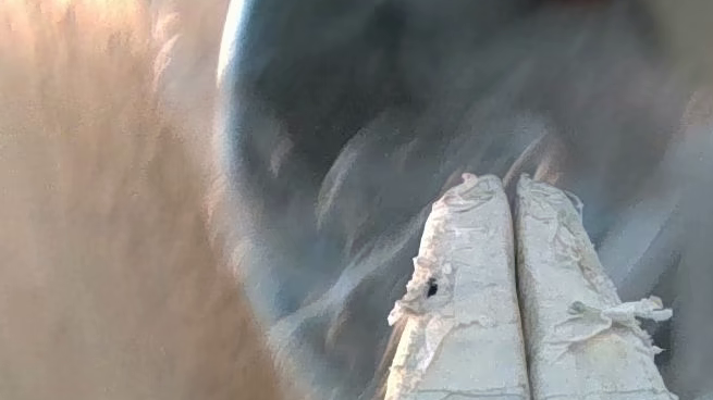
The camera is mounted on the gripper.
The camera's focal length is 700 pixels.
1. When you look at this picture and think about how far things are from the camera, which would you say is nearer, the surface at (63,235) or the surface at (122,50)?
the surface at (122,50)
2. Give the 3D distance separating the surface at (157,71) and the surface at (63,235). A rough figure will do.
23 cm
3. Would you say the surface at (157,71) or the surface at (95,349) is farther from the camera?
the surface at (95,349)
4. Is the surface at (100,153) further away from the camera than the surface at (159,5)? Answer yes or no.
yes
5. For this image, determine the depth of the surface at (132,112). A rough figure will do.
62 cm
